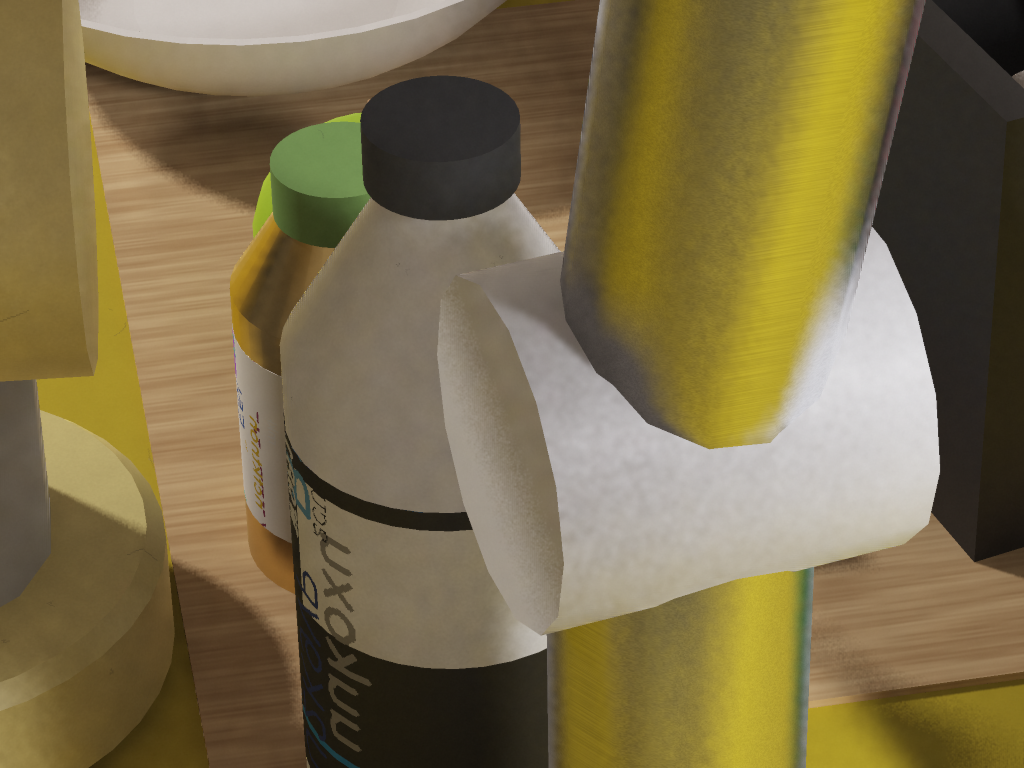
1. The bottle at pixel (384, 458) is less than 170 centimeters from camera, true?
Yes.
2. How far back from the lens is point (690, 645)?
62 centimeters.
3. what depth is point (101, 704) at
81 centimeters.
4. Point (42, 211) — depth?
73 centimeters.
